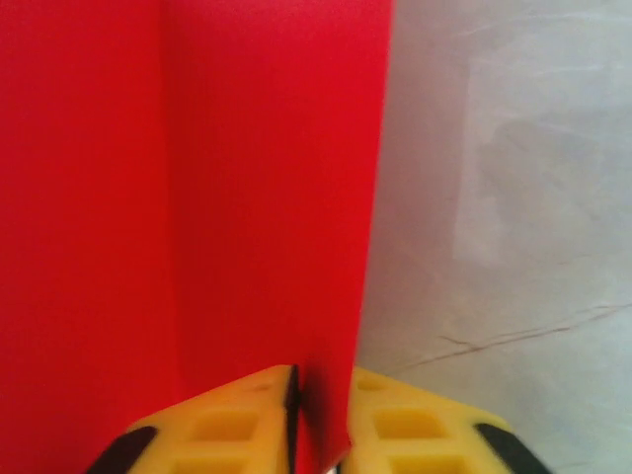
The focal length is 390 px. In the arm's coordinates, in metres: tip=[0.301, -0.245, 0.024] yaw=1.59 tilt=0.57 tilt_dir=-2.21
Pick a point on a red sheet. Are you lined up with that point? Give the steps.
Red sheet: at (190, 140)
Spot straight below the gripper: (313, 385)
Offset right in the picture ≈ -0.041 m
Offset up in the picture ≈ 0.061 m
Picture right, in the arm's axes = (cos(yaw), sin(yaw)) = (cos(1.59), sin(1.59)) = (-0.019, 1.000)
Picture up, in the arm's axes = (-sin(yaw), cos(yaw)) = (-1.000, -0.019)
Move = offset right × picture right + offset up × picture up = -0.041 × (-0.019, 1.000) + 0.061 × (-1.000, -0.019) = (-0.060, -0.042) m
Target = tip + move = (0.301, -0.245) + (-0.060, -0.042) = (0.241, -0.287) m
Distance to move = √((-0.060)² + (-0.042)²) = 0.073 m
Lined up (within 0.02 m)? 0.073 ≥ 0.02, so no
